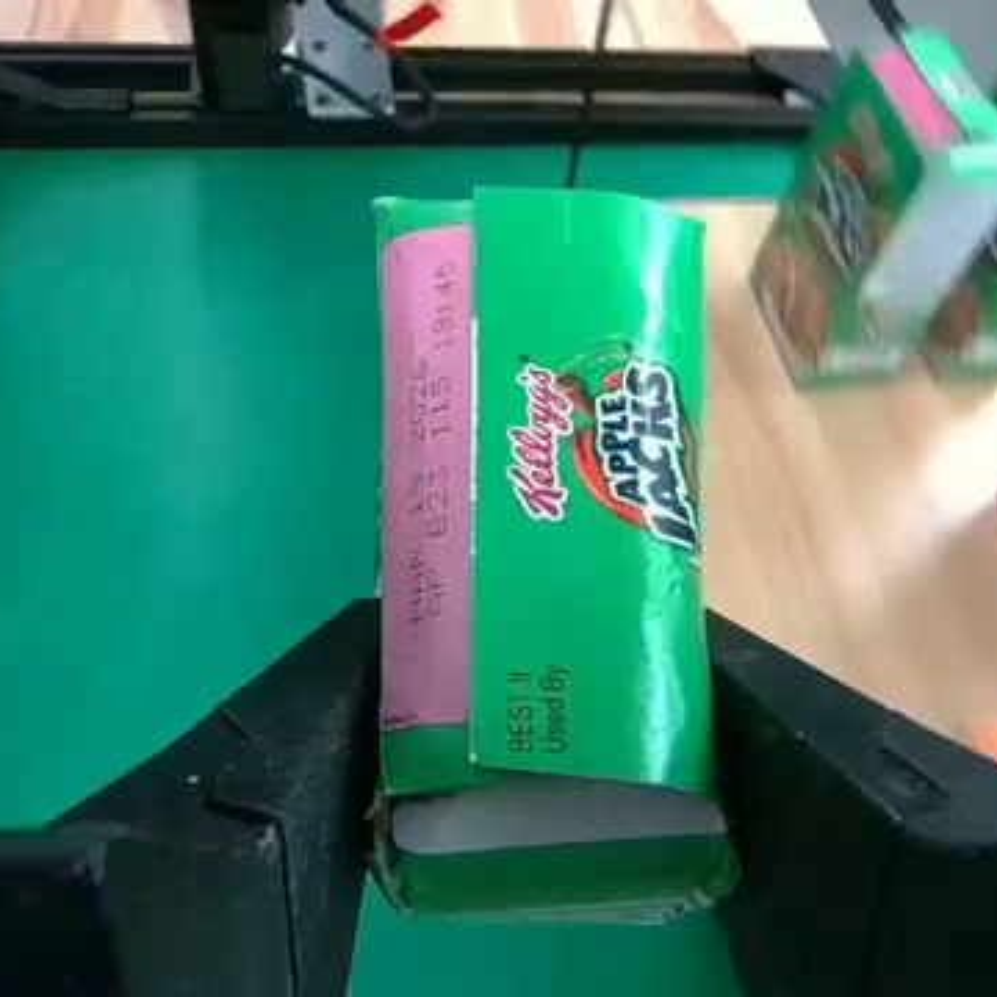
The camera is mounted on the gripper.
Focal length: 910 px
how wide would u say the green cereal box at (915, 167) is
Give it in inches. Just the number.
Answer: 3.1
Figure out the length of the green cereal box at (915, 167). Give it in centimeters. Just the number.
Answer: 12.7
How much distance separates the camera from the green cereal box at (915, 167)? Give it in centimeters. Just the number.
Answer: 30.6
